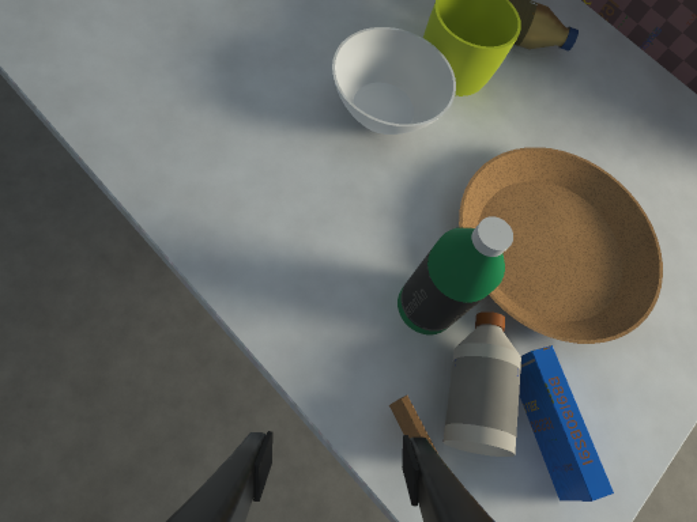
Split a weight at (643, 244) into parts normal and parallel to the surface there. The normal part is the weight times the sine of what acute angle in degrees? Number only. 46
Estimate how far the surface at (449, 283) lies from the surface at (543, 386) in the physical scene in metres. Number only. 0.157
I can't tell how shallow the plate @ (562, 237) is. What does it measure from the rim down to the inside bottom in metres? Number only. 0.027
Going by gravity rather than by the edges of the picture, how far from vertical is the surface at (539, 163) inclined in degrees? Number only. 47
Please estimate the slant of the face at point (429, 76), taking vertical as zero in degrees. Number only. 30
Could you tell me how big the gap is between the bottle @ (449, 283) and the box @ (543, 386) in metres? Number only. 0.072
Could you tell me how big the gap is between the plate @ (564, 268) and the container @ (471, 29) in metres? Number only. 0.107
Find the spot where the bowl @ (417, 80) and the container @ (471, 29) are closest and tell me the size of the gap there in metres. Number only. 0.007
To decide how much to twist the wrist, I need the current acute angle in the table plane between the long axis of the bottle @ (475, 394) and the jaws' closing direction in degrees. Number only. 80
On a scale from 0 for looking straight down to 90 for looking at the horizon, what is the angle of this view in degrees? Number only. 26
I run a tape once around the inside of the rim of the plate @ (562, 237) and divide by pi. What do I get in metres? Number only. 0.246
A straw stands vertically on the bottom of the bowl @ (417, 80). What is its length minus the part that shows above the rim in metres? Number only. 0.058
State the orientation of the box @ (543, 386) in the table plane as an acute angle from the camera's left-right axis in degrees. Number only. 74
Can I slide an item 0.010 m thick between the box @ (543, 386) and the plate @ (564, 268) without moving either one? yep
